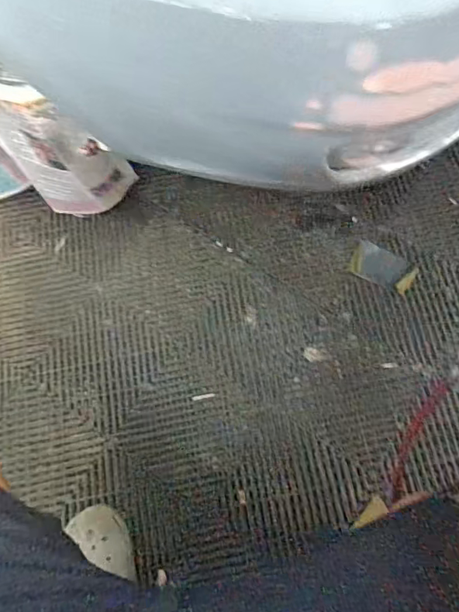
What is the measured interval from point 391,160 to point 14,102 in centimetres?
49.8

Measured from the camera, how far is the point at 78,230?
0.966 metres

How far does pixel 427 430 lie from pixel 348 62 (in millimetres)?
608

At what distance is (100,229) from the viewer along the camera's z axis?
961 mm

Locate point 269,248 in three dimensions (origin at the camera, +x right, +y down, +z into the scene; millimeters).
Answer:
(80, -114, 910)

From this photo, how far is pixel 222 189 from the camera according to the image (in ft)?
3.094

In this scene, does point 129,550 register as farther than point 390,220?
No

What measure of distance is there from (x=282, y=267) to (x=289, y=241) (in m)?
0.056

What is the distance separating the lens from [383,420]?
0.785 m

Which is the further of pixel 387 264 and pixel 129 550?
pixel 387 264

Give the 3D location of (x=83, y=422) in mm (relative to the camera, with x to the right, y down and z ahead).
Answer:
(-254, 201, 865)

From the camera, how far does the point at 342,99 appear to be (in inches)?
16.94

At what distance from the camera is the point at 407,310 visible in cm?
83.9

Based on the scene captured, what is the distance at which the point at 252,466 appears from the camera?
80.8cm

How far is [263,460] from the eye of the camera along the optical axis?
31.90 inches

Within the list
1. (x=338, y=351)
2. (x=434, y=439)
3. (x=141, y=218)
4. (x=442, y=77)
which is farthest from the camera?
(x=141, y=218)

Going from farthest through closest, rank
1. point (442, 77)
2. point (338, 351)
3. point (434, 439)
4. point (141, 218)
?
point (141, 218), point (338, 351), point (434, 439), point (442, 77)

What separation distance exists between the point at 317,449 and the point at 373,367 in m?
0.171

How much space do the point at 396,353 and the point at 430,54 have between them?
1.794ft

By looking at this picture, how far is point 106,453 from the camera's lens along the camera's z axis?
844mm

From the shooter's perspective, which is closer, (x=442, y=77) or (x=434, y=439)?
(x=442, y=77)

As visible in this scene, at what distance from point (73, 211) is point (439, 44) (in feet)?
2.245

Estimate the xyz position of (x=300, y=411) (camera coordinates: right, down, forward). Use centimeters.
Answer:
(12.7, 18.1, 82.4)
